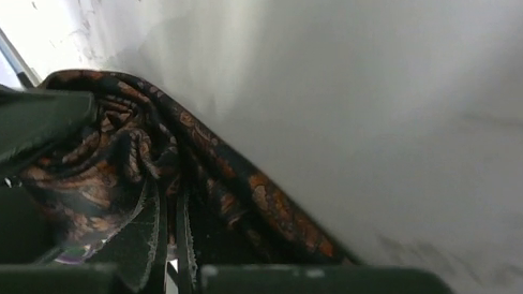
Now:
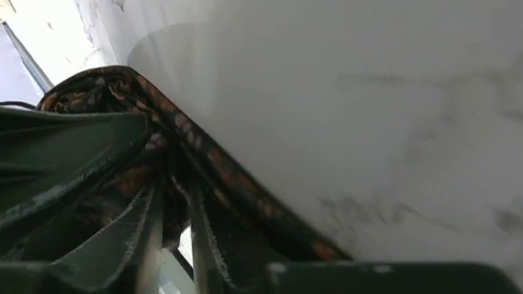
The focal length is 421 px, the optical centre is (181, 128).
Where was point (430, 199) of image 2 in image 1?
out of view
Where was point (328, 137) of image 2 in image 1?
[417, 177]
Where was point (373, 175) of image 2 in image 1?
[476, 228]
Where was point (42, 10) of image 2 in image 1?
out of view
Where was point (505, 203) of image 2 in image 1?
out of view
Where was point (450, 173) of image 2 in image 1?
out of view
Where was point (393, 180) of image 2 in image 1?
[508, 239]
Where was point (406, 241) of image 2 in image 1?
out of view
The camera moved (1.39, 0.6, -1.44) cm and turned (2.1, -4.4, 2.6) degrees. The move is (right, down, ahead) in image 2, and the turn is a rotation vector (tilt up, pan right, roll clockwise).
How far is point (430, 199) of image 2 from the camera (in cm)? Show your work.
In image 1: out of view, so can't triangulate
Estimated depth ~ 5.8 cm
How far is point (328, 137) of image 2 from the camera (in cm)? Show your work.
In image 1: (417, 177)
Lens distortion: small
With the camera's turn undone = (417, 177) rotated by (-2.1, 4.4, -2.6) degrees = (465, 183)
Parallax in x = 465 - 328 = 137 px
Pixels from centre = 465 - 181 = 284 px
Depth = (focal length * move right - pixels from centre * move ahead) / parallax = (421 * 1.39 - 284 * (-1.44)) / 137 = (585.19 - (-408.96)) / 137 = 994.15 / 137 = 7.3 cm
